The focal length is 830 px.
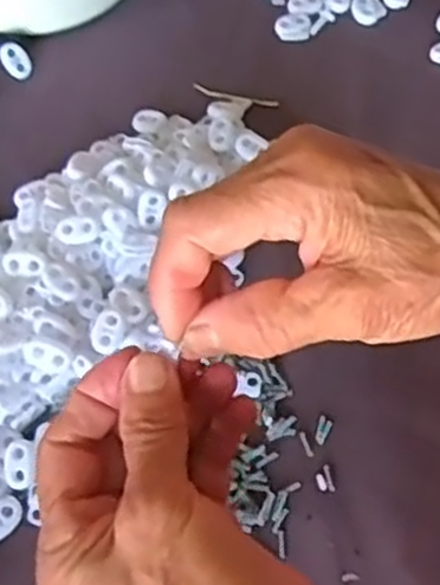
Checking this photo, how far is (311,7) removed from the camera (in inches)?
20.03

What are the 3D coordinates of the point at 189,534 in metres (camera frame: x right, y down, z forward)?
(-0.008, 0.068, 0.237)

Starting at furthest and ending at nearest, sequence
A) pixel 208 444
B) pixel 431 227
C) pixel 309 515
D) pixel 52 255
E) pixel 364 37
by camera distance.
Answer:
1. pixel 364 37
2. pixel 52 255
3. pixel 309 515
4. pixel 208 444
5. pixel 431 227

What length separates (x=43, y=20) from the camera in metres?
0.509

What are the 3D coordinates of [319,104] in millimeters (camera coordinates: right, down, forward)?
(59, -112, 483)

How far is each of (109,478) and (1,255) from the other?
0.192 m

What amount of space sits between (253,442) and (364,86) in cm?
22.3

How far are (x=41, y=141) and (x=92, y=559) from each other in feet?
1.012

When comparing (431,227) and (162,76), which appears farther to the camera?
(162,76)

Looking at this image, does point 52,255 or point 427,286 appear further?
point 52,255

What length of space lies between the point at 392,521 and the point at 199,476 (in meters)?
0.127

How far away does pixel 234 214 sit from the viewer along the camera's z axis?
0.231m

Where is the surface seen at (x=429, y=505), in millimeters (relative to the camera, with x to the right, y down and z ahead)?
(96, 96, 381)

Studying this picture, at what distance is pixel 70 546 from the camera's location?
0.255 metres

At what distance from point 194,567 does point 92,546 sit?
36mm

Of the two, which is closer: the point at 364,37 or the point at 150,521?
the point at 150,521

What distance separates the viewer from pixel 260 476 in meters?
0.391

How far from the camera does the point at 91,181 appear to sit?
17.61 inches

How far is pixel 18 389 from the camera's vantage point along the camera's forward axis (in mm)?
407

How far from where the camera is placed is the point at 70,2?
0.503 meters

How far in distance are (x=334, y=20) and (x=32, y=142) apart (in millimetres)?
201

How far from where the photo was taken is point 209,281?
257 millimetres

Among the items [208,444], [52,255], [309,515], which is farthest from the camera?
[52,255]
